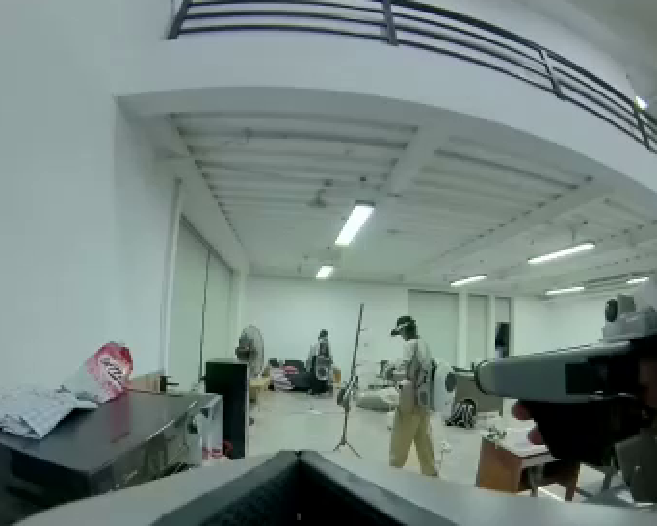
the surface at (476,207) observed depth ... 132.4in
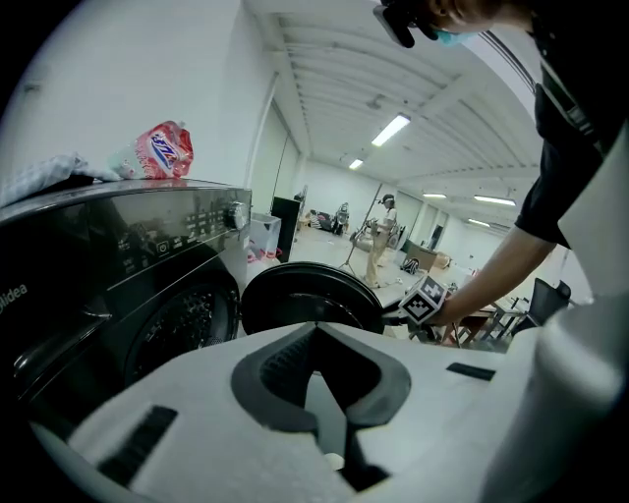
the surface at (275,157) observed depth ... 110.0in
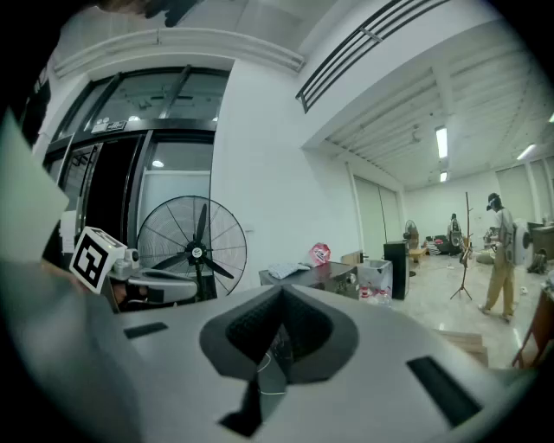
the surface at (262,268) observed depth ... 52.1in
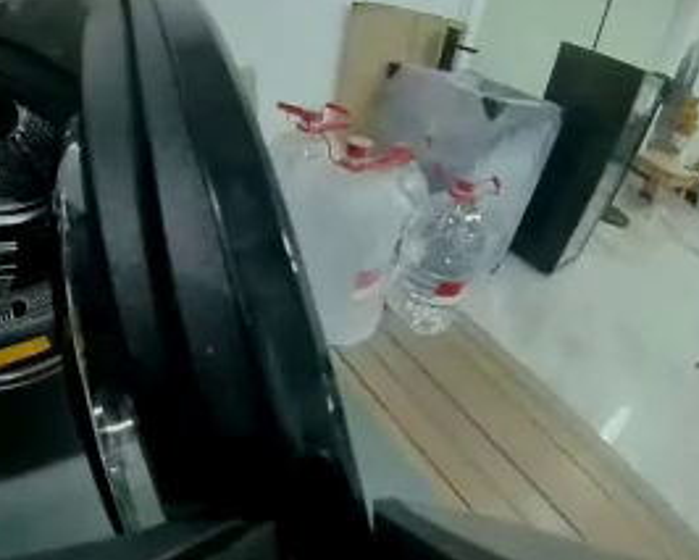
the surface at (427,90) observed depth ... 53.2in
